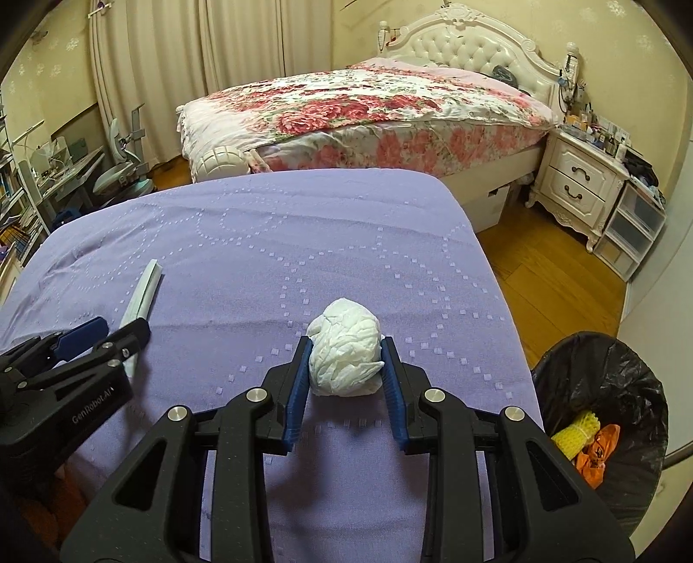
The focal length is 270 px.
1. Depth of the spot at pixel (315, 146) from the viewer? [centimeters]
45.5 centimeters
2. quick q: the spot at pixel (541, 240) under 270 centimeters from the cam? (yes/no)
Yes
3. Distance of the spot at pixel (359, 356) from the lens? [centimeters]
9.8 centimeters
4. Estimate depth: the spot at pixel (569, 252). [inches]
42.9 inches
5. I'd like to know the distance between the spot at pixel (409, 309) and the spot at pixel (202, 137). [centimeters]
51.9 centimeters
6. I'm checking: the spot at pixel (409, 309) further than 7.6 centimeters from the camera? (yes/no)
Yes
